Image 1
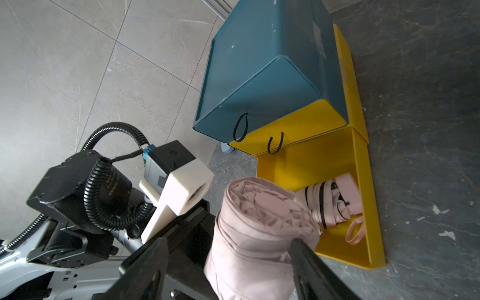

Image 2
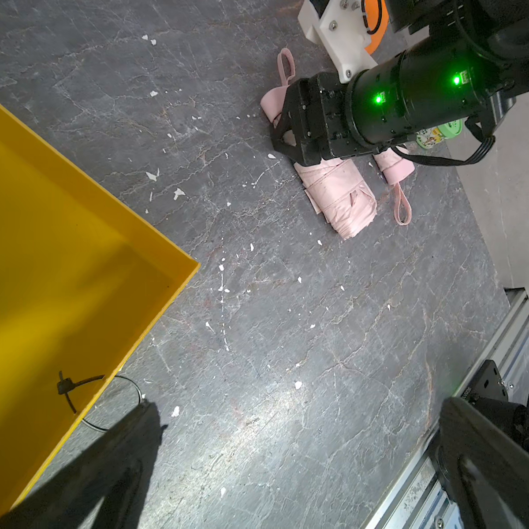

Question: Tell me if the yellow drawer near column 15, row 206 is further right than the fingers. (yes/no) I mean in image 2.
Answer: no

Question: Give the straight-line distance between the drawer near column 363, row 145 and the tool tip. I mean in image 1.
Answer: Roughly 0.255 m.

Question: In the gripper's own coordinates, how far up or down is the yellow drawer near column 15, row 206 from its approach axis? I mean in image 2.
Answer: You need 0.025 m up.

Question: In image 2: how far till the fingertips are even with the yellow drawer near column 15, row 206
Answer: Around 0.127 m to go.

